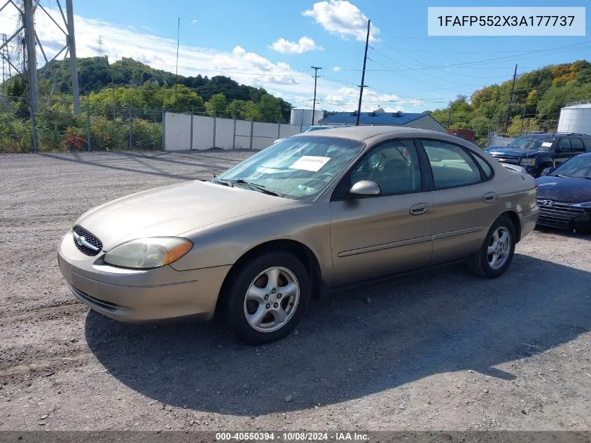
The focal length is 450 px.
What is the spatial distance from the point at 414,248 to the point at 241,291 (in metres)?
1.85

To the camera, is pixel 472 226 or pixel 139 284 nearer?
pixel 139 284

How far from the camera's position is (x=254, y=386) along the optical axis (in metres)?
2.94

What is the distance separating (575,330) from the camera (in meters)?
4.02

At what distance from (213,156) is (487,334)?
65.6 feet

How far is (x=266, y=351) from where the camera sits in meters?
3.38

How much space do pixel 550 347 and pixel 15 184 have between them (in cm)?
1071

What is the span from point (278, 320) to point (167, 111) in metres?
22.2

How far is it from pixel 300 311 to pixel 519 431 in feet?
5.46

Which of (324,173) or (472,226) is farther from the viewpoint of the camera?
(472,226)

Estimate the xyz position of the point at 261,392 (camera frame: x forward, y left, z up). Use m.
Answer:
(2.88, 0.22, -1.09)

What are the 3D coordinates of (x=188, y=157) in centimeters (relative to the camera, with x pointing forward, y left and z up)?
(2069, 487, 291)

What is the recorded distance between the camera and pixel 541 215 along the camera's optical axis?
779 centimetres

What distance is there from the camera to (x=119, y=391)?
9.31 feet

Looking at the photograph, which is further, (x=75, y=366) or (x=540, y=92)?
(x=540, y=92)

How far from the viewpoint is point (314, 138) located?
15.0 ft

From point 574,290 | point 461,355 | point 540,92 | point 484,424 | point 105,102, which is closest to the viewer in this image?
point 484,424

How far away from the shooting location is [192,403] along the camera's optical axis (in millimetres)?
2749

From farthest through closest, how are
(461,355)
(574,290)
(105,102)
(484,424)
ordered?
(105,102) → (574,290) → (461,355) → (484,424)

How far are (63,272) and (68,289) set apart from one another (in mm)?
951

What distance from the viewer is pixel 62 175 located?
12138 millimetres

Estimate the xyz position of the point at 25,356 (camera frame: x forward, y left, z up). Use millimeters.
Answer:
(3152, 1874, -938)

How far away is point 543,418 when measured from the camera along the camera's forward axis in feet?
9.02
